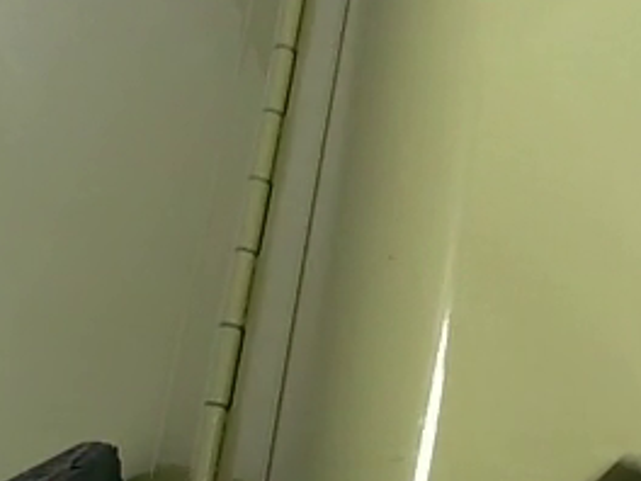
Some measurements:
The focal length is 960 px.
**How far is the spot at <328, 399> located from the spot at <406, 380> (mm)? A rough figure will do. Just the number.**
10

**i need the depth for the spot at <159, 161>
Measure in mm. A rough figure will do. Just the number.**
181

**What's the spatial distance between the spot at <219, 368> and the spot at <120, 387> (mm)? A rough figure will do. Just the number.**
28

